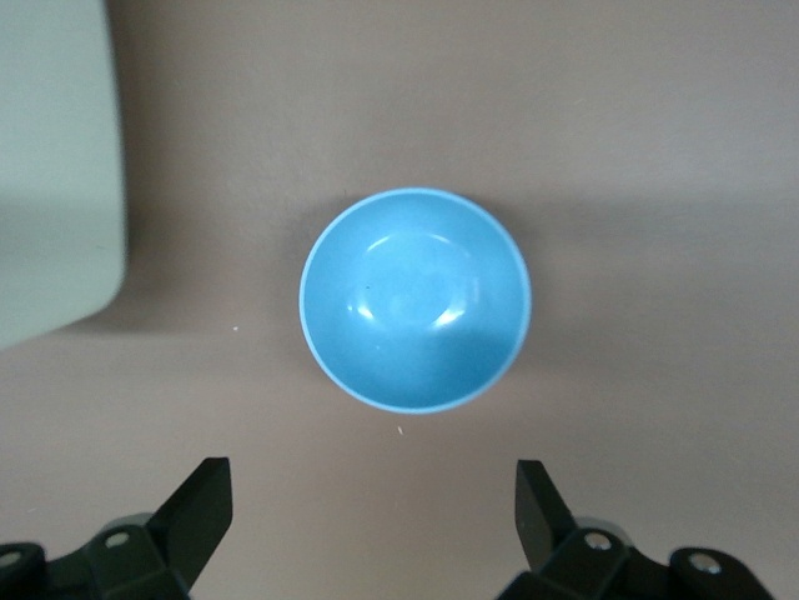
**Question:** how far do I still have to push forward to be even with the blue bowl at pixel (416, 301)
[A] 114 mm
[B] 168 mm
[C] 52 mm
[D] 76 mm
**Answer:** B

**Question:** Which way should the end effector shift to line up with the blue bowl at pixel (416, 301), left or right?
[A] left
[B] right
**Answer:** B

**Question:** Based on the hand-eye camera, up or down to aim at the blue bowl at pixel (416, 301)?
[A] up
[B] down
**Answer:** A

